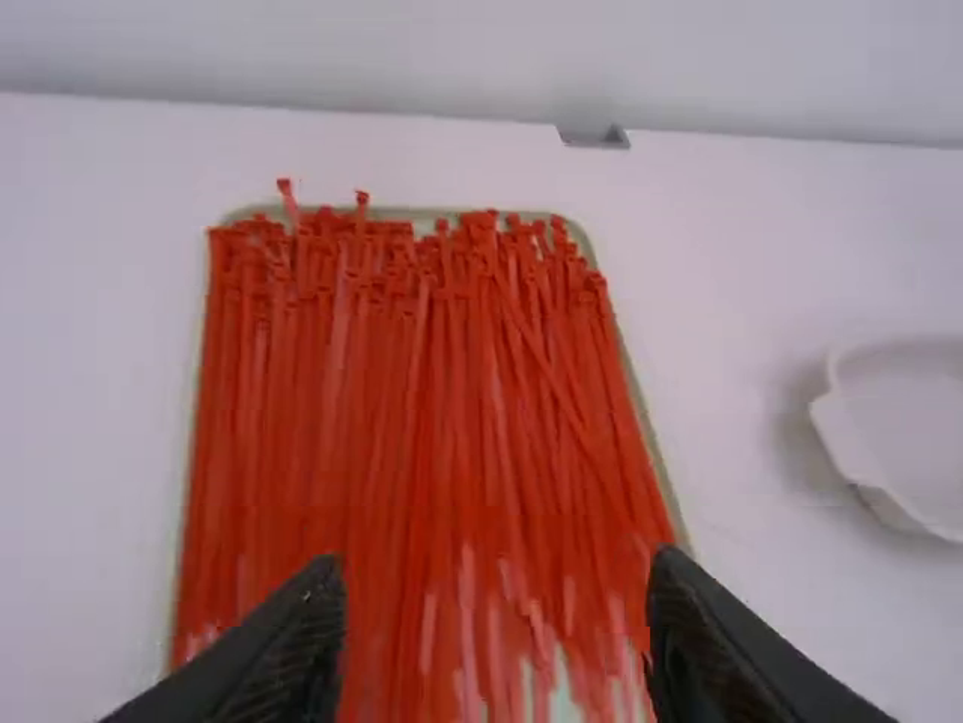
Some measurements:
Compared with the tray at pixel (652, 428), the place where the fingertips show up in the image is lower.
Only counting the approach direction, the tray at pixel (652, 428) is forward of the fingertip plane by 9 inches.
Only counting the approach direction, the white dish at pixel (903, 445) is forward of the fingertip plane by 10 inches.
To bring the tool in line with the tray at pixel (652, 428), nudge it right.
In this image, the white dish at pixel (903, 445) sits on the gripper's right.
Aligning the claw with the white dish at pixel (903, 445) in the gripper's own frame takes 11 inches right and 6 inches down.
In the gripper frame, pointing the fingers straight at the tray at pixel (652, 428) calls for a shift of 4 inches right and 5 inches down.
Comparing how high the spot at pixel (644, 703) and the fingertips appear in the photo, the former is lower.
